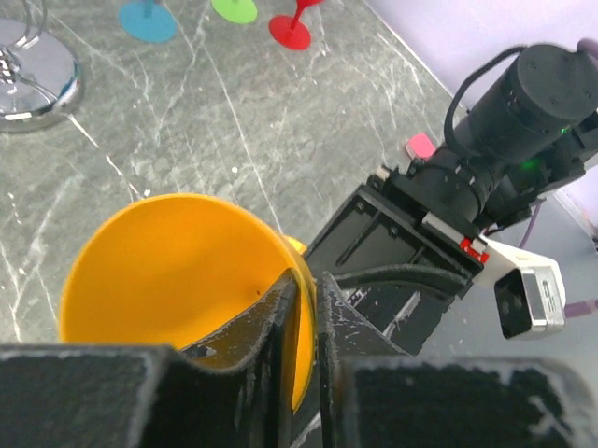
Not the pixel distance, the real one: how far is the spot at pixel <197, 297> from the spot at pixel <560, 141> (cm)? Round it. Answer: 29 cm
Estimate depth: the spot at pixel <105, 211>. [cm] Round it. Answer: 45 cm
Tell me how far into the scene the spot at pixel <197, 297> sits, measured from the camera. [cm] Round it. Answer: 19 cm
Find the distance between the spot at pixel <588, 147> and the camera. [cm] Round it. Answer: 30 cm
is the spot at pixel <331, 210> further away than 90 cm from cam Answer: no
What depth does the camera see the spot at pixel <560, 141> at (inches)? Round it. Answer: 12 in
